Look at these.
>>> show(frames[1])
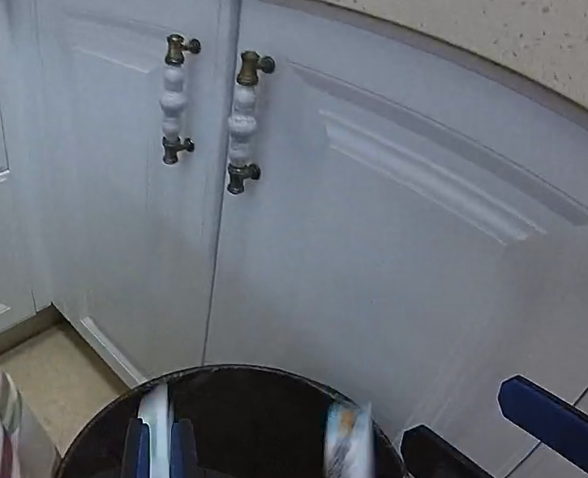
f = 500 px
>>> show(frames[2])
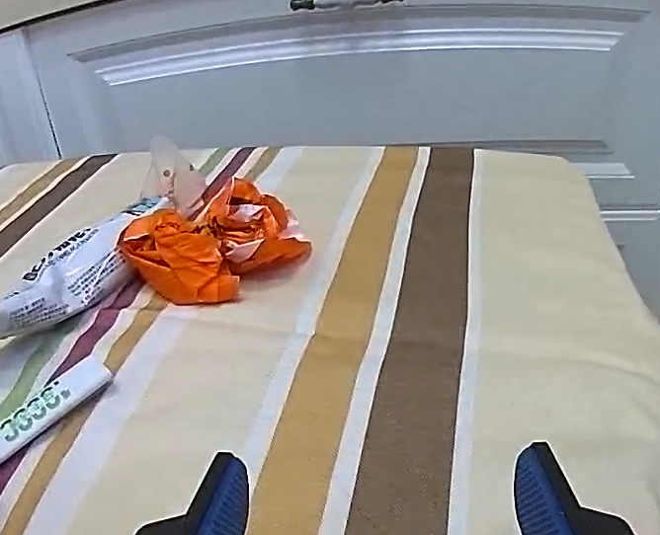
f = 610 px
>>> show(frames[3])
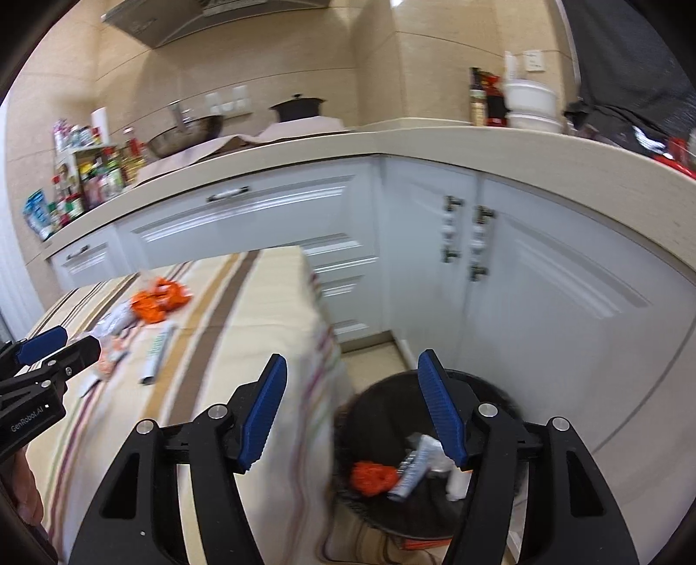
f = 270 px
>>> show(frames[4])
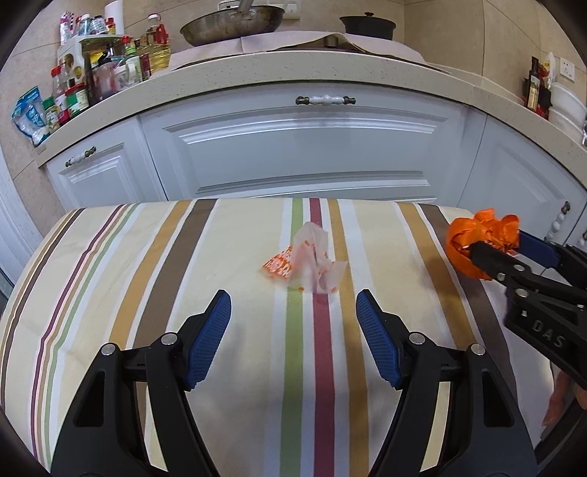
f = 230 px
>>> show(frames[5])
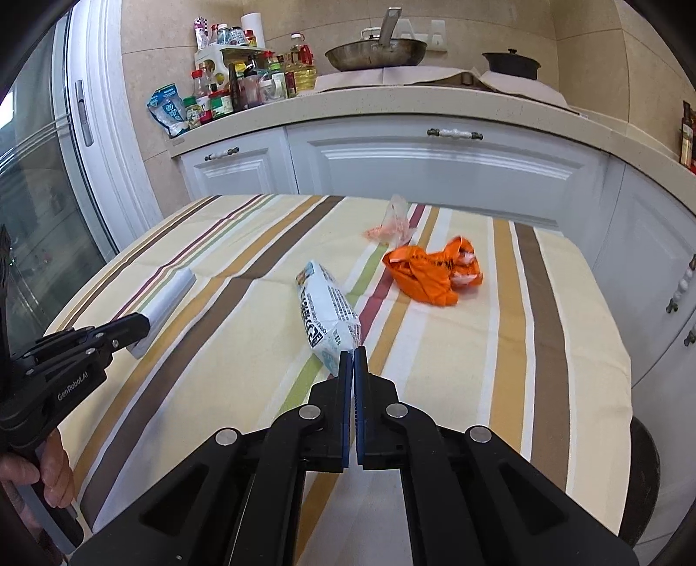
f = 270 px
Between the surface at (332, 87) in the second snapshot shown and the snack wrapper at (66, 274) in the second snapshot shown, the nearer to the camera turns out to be the snack wrapper at (66, 274) in the second snapshot shown.
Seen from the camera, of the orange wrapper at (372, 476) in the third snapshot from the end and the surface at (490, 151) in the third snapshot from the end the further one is the orange wrapper at (372, 476) in the third snapshot from the end.
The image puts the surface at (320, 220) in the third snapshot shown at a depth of 28.3 inches.
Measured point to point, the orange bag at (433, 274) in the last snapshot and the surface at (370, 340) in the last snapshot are 2.7 inches apart.
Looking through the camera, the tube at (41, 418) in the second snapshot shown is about 8.3 inches away.
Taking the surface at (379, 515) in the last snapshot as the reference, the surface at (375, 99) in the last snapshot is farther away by 13.3 inches.
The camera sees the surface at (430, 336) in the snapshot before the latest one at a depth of 5.4 inches.
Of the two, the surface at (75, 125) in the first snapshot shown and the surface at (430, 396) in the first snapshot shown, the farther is the surface at (75, 125) in the first snapshot shown.
